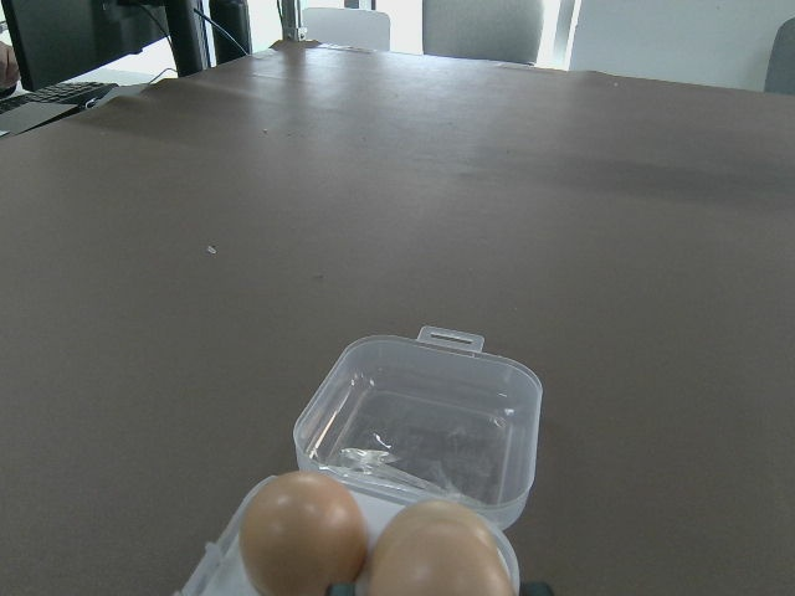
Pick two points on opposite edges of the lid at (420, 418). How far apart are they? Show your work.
Real span: about 10.5 cm
Edges: (316, 392), (537, 448)
Span in the image = sqrt((537 - 316)^2 + (448 - 392)^2) = 228 px
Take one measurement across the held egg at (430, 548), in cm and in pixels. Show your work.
Real span: about 3.9 cm
Edges: (374, 548), (497, 548)
Span in the image = 497 - 374 = 123 px
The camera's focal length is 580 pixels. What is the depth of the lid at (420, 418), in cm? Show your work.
Depth = focal length * real span / span in the image = 580 * 10.5 / 228 = 26.7 cm
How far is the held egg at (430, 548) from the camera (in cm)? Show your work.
Depth = focal length * real span / span in the image = 580 * 3.9 / 123 = 18.4 cm
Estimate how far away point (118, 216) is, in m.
0.477
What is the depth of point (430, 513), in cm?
18.3
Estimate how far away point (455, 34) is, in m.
1.975
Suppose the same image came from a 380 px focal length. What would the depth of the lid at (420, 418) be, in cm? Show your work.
Depth = focal length * real span / span in the image = 380 * 10.5 / 228 = 17.5 cm
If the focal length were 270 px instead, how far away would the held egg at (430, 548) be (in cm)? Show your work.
Depth = focal length * real span / span in the image = 270 * 3.9 / 123 = 8.6 cm
